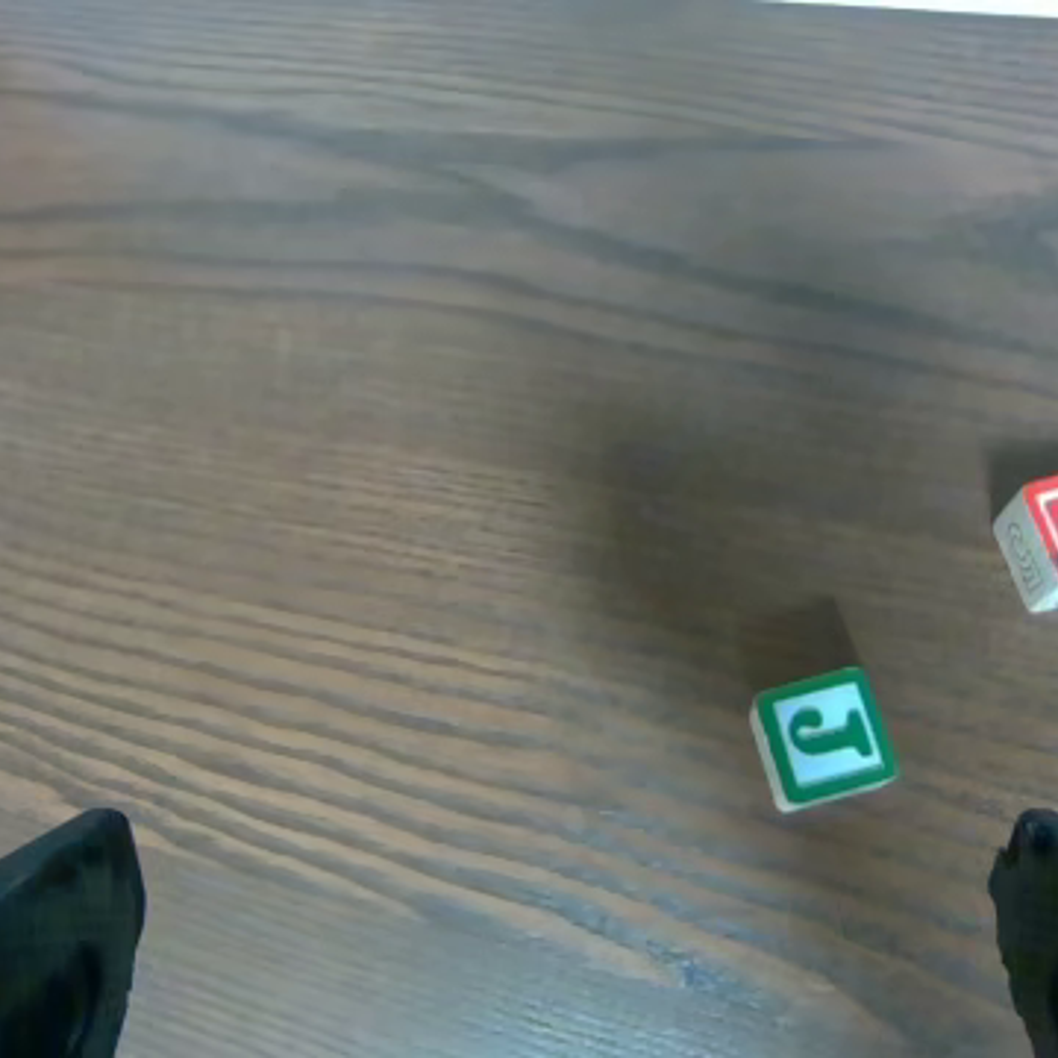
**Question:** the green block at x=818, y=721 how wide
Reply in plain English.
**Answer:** A grasp on the green block at x=818, y=721 requires a jaw opening of about 3.3 centimeters.

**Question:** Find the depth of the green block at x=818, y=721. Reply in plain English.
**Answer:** From where the picture was taken, the green block at x=818, y=721 is about 24.9 centimeters away.

